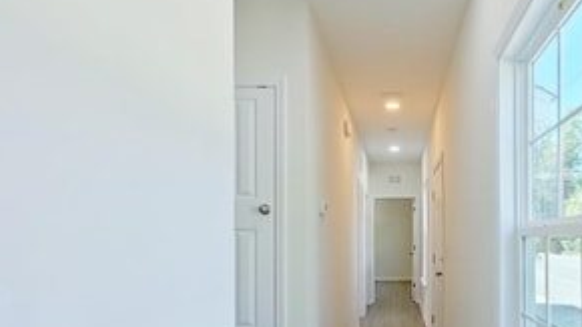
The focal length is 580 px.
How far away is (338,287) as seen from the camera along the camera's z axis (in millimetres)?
4749

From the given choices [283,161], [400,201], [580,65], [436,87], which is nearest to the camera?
[580,65]

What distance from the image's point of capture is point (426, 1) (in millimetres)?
3485

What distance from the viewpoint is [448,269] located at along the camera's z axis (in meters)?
4.25

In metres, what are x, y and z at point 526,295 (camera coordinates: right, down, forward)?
(0.94, 0.52, 2.13)

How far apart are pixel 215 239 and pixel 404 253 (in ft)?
38.2

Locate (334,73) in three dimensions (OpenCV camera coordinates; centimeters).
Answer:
(39, -73, 489)

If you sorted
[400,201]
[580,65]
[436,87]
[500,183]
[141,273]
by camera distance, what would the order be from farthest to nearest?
[400,201] → [436,87] → [500,183] → [580,65] → [141,273]

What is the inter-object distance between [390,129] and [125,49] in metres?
6.47

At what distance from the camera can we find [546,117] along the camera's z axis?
6.55 feet

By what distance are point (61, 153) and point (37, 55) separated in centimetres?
14

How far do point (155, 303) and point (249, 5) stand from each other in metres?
2.69

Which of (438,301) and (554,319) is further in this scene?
(438,301)

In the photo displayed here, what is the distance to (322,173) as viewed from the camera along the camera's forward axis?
404 centimetres

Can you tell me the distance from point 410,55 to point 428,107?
1757mm

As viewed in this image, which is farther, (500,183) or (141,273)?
(500,183)

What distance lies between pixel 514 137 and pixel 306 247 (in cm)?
155

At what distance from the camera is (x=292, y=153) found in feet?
11.5

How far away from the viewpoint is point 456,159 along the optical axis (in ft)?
12.8

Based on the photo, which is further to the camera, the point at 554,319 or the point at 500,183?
the point at 500,183

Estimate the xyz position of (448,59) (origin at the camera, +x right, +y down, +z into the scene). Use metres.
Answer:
(1.24, -0.80, 4.44)

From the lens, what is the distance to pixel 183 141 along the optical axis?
1.45 meters

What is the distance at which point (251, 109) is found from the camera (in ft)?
11.6
